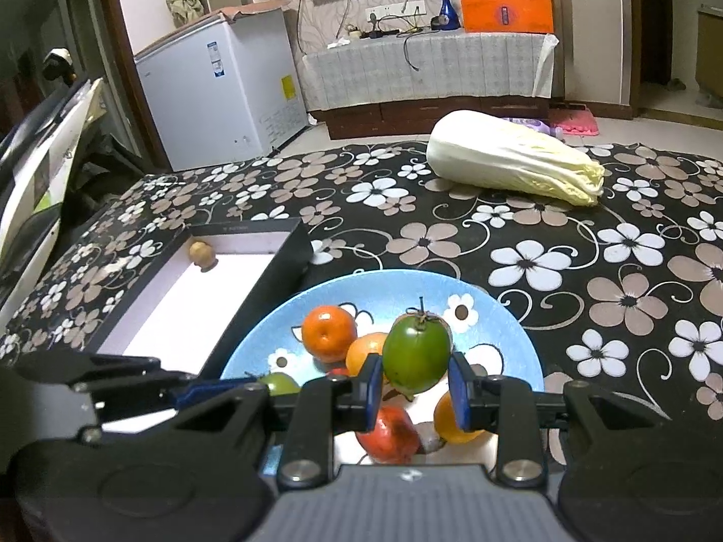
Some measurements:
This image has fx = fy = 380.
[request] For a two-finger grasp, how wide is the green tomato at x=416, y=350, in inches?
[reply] 1.0
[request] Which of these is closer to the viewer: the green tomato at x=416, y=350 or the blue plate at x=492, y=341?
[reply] green tomato
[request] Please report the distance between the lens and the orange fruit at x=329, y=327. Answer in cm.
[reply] 24.3
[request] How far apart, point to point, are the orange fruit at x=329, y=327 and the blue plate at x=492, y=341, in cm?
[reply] 10.7
